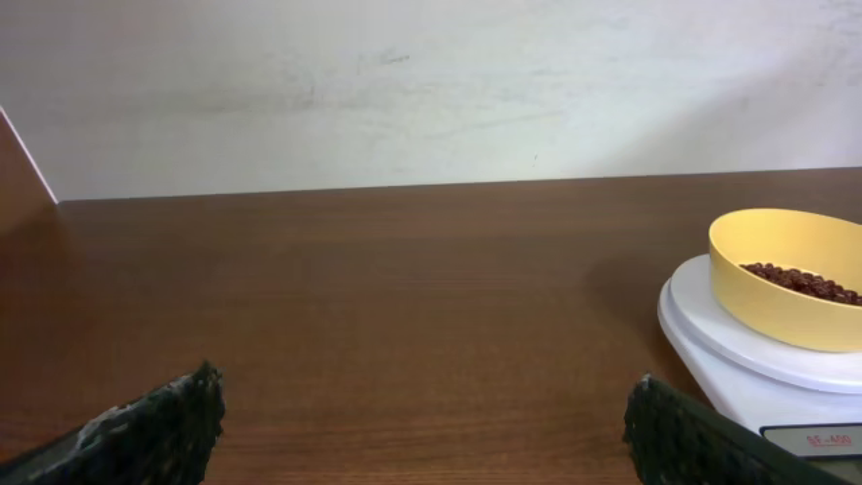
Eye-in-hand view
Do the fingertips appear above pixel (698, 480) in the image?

Yes

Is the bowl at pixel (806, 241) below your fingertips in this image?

No

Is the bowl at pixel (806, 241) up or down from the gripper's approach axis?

Down

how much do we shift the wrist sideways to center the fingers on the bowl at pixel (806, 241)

Right 28.4 centimetres

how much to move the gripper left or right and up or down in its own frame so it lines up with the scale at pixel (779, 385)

Right 21.4 centimetres / down 12.3 centimetres

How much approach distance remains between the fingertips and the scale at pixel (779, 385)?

~13.0 centimetres

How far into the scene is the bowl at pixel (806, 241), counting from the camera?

~32.7 centimetres

